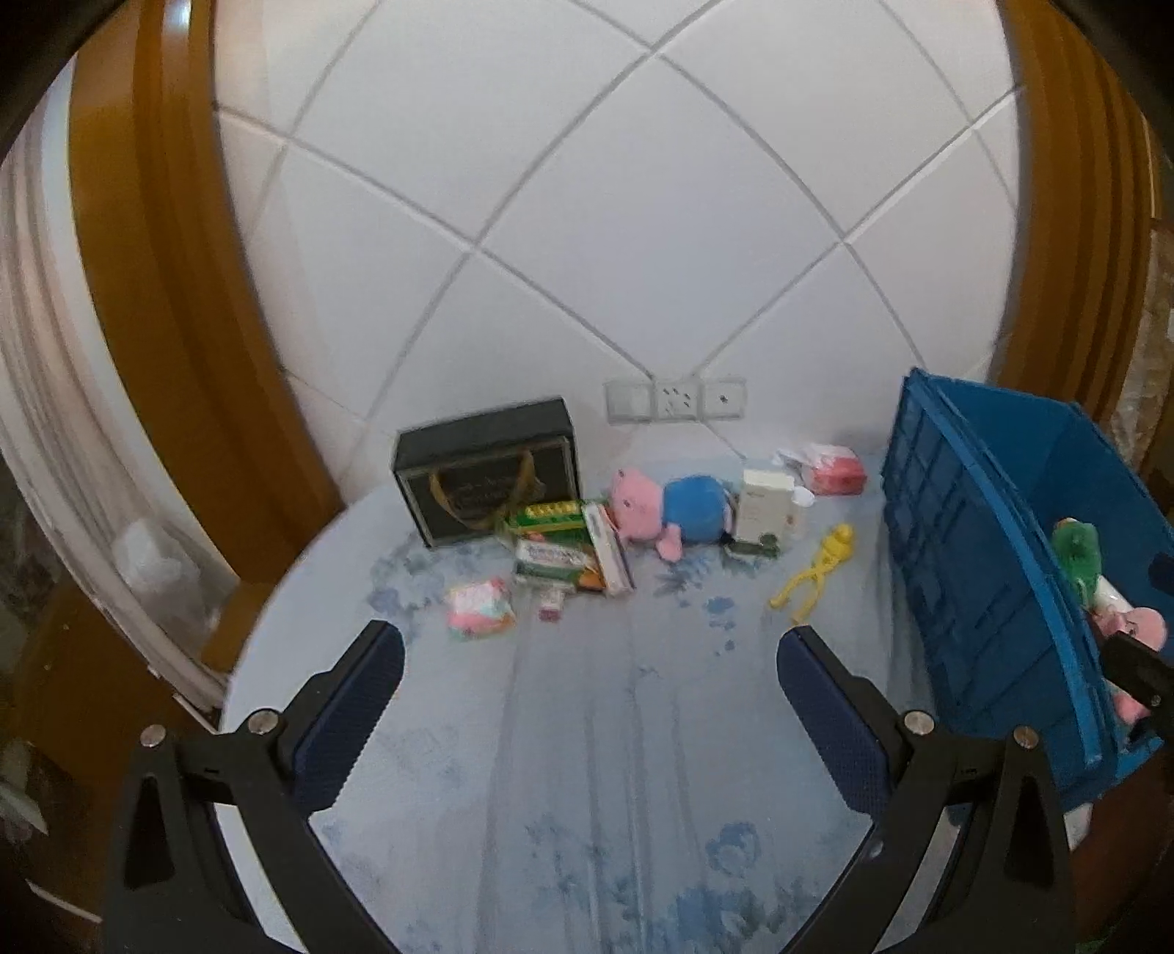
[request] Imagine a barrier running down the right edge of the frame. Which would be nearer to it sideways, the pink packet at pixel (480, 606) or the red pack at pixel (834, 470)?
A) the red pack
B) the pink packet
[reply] A
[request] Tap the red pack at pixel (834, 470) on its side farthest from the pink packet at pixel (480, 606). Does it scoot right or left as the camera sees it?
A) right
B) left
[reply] B
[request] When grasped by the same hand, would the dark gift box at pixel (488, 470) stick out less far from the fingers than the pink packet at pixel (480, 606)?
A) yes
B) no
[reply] B
